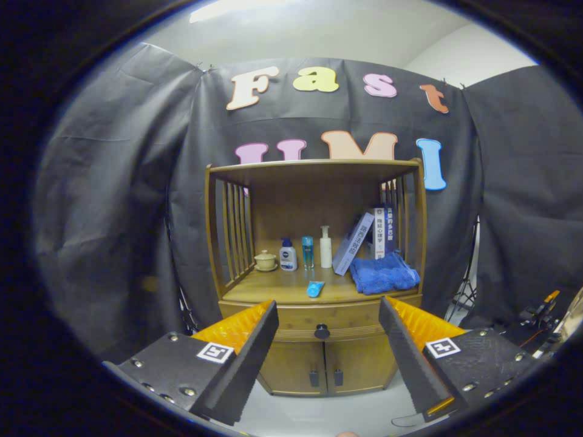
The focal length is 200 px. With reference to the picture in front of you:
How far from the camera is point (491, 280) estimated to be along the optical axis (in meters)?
0.68

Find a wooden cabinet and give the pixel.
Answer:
(314,181)

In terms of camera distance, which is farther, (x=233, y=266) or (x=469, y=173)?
(x=469, y=173)

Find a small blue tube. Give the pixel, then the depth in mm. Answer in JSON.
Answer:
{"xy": [314, 289], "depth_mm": 466}

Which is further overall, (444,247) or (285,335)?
(444,247)

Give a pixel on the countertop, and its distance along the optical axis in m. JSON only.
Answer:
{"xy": [275, 289], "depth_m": 0.539}

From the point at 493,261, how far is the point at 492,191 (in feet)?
1.64

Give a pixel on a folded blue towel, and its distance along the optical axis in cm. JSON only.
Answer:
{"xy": [384, 273], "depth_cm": 45.6}

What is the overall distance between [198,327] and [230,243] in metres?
0.64

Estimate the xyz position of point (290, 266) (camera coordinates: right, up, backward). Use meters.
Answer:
(-0.007, -0.199, -0.711)

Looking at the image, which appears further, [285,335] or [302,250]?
[302,250]

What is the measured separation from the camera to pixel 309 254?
72.2 centimetres

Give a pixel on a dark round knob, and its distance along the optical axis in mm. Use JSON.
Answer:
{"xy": [321, 331], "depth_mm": 402}

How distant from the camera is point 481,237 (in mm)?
766

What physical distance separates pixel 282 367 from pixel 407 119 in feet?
4.51

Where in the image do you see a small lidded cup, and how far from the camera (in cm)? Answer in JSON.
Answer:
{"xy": [265, 260], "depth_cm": 71.0}

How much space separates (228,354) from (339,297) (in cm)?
45.2

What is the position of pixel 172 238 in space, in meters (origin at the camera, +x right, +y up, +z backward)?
(-0.528, -0.089, -0.759)

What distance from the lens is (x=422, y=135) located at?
79.3 cm

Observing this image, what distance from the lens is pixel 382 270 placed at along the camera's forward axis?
1.563 ft

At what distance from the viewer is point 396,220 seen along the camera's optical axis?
0.59m

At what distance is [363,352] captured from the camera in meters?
0.42

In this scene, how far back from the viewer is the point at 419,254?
1.393 feet
